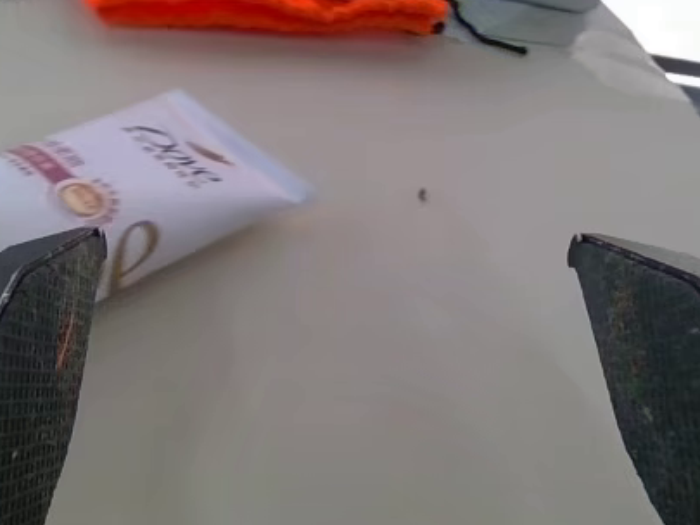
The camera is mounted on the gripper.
Out of the point at 182,280 and the point at 683,290, closest to the camera is the point at 683,290.
The point at 317,52 has a depth from the camera of 283 mm.
Relative to the point at 690,290, the point at 178,465 is further back by 54 mm.
Between the point at 628,292 and the point at 194,161, the one that comes first in depth is the point at 628,292.
Going straight from the point at 178,465 to the point at 683,290 covers 95 mm.
Measured point to point, the point at 182,280 and the point at 628,292 are 113 mm apart.
In the real scene, the point at 690,290 and the point at 317,52 are separated by 229 mm, point to point.
